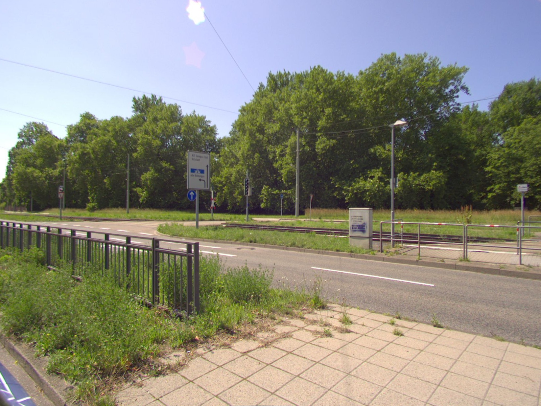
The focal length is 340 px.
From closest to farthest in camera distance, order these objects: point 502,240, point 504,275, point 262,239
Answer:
point 504,275, point 262,239, point 502,240

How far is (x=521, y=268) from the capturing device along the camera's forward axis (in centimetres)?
859

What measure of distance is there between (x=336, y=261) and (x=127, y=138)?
73.2 meters

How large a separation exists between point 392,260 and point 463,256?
190cm

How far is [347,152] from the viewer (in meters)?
49.0

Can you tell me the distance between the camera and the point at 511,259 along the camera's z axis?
996cm

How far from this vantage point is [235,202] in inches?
2302

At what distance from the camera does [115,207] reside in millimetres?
69945

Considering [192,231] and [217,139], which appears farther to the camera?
[217,139]

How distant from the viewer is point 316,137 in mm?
48218

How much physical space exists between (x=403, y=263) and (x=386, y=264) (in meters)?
0.50

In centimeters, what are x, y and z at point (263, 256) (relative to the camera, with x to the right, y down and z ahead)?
(-25, 173, 1118)

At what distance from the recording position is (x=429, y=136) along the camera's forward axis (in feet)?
151

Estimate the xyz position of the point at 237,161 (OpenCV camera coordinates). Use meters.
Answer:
(-5.86, -7.19, 59.73)

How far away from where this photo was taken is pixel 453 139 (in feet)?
152

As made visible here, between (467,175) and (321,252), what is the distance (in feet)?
137

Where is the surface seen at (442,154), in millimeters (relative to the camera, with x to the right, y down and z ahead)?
(22944, -6275, 45534)

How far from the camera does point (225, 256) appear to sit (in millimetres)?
10829

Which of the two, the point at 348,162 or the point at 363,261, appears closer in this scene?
the point at 363,261

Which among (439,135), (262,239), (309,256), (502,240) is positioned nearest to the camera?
(309,256)

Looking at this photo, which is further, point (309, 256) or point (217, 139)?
point (217, 139)

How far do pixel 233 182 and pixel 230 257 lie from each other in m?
44.3

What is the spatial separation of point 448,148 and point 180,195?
50.2 metres
